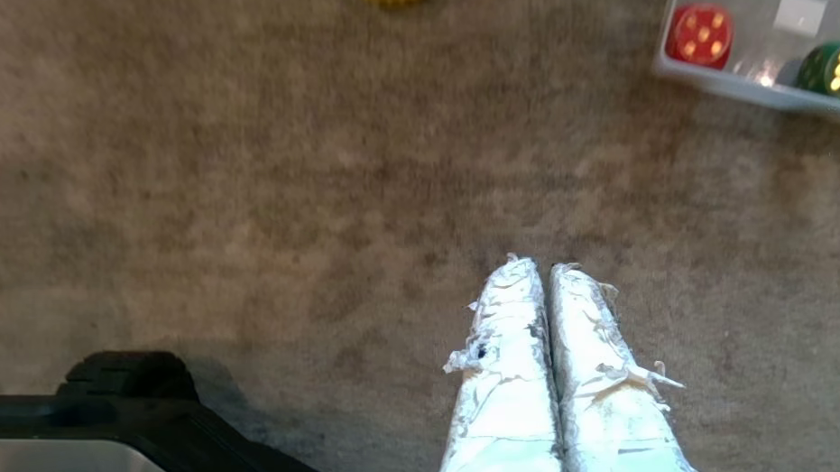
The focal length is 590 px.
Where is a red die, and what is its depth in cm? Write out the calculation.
Location: (701, 34)
Edges: (671, 27), (732, 40)
Apparent span = sqrt((732 - 671)^2 + (40 - 27)^2) = 62 px
Real span ≈ 5.2 cm
Depth = focal length * real span / apparent span = 590 * 5.2 / 62 = 49.5 cm
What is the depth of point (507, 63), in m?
0.528
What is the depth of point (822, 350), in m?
0.565
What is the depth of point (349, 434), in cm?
58.6
